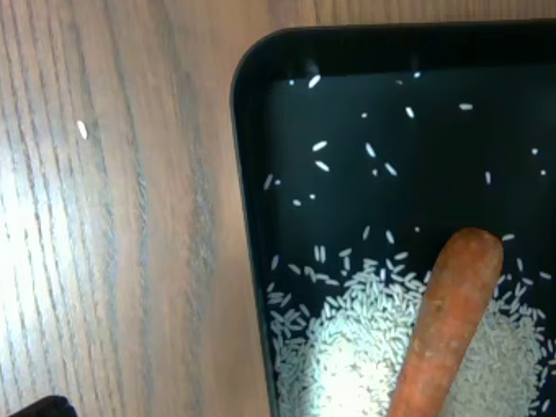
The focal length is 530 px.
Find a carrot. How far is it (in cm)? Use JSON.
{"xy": [468, 267], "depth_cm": 22.2}
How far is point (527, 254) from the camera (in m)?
0.260
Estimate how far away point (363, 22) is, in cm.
23.7
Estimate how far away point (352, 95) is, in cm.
23.0
